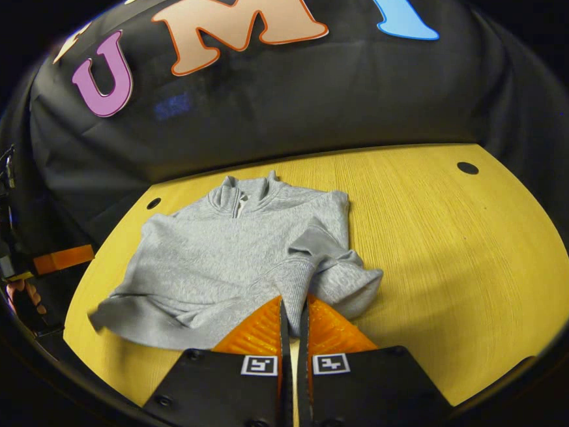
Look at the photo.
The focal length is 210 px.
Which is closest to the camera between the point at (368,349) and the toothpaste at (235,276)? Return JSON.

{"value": null}

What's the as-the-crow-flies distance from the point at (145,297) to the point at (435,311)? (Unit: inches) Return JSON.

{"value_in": 15.7}

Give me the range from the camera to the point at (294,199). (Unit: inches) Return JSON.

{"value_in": 14.4}

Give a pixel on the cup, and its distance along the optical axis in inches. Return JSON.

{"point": null, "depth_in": null}

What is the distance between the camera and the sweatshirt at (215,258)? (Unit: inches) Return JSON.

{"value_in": 11.7}

